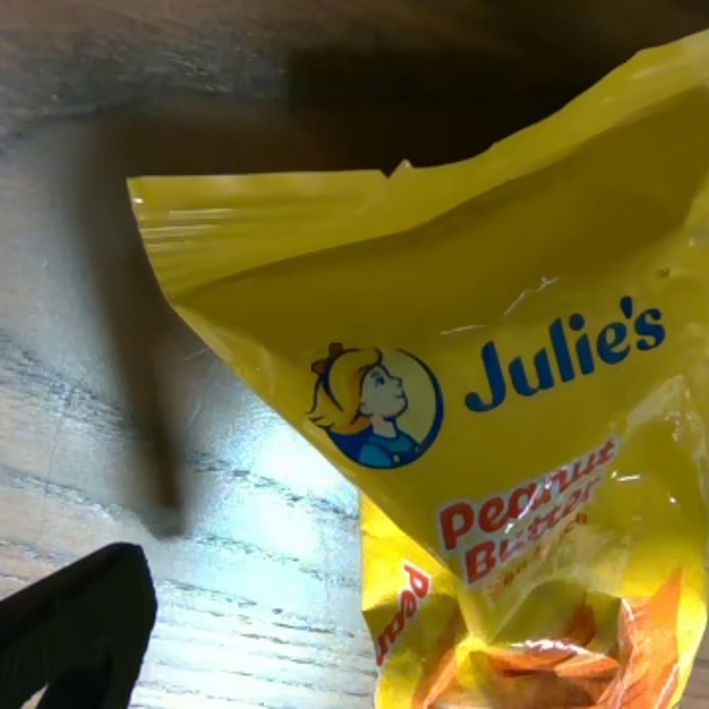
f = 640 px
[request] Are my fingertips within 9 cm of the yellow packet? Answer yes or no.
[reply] yes
